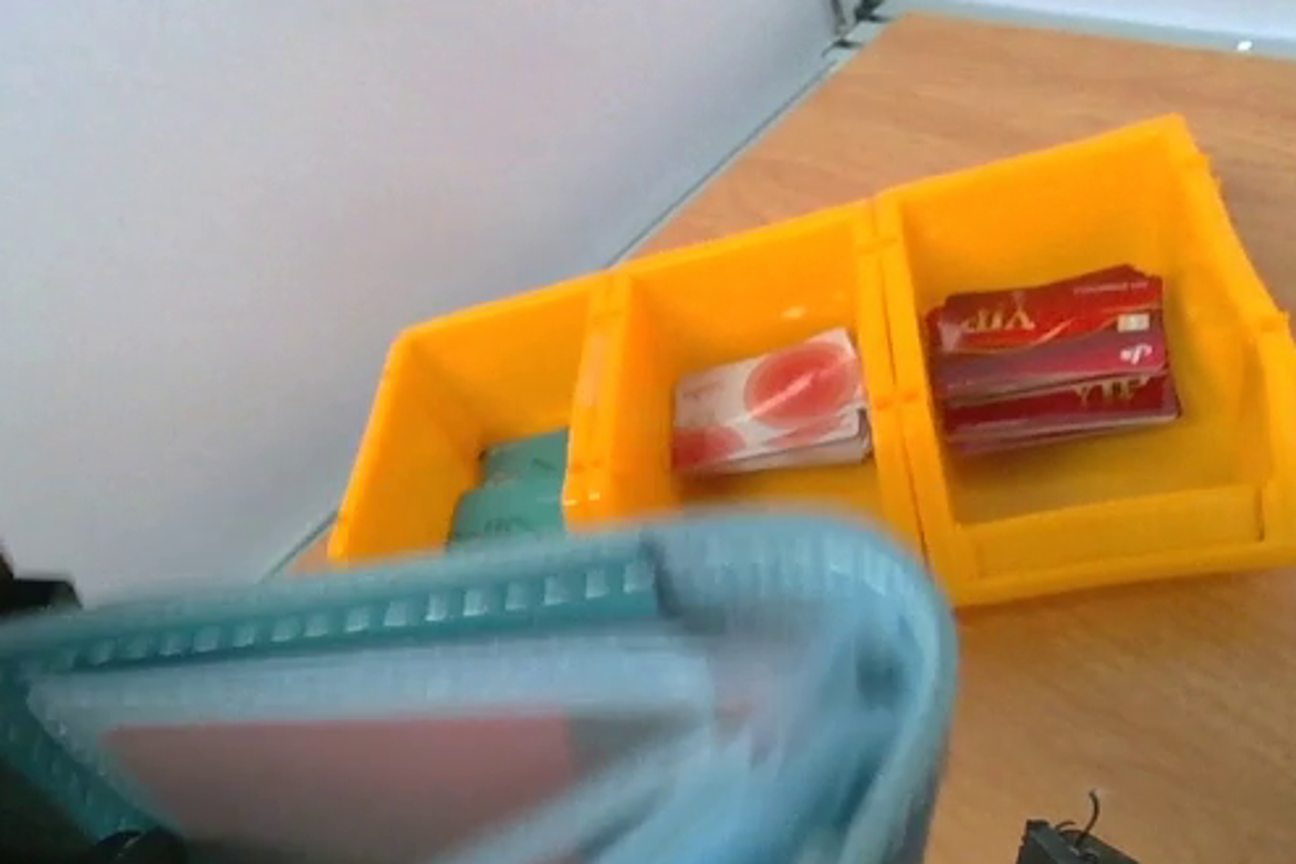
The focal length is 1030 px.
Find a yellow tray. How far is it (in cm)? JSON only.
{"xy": [1213, 490], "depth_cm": 33.4}
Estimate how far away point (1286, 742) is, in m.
0.32
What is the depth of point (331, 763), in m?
0.08
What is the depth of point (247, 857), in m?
0.10
